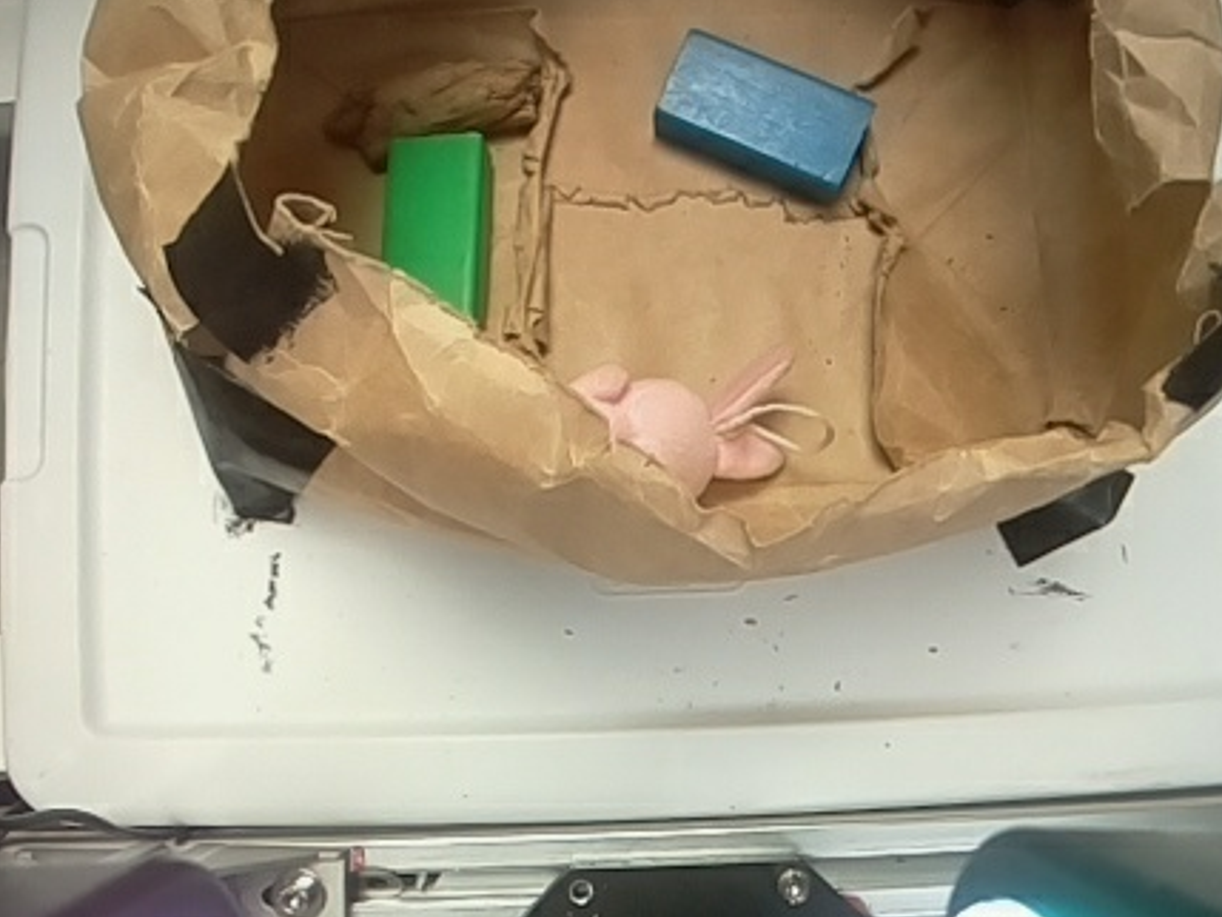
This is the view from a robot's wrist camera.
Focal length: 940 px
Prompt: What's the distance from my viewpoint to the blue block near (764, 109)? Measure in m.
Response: I'd estimate 0.281 m.

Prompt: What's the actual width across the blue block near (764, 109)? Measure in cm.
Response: That'd be about 3.5 cm.

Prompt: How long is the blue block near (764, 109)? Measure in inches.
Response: That's around 2.5 in.

